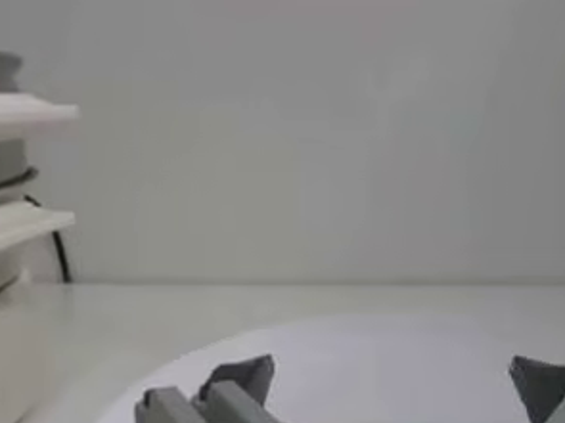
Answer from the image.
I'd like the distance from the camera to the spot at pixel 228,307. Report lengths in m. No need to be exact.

I'd say 0.60 meters.

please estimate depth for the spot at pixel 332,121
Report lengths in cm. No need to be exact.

I'd say 62 centimeters.

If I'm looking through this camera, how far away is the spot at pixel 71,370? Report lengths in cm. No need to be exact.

Approximately 48 centimeters.

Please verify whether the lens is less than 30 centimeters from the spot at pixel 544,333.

nope

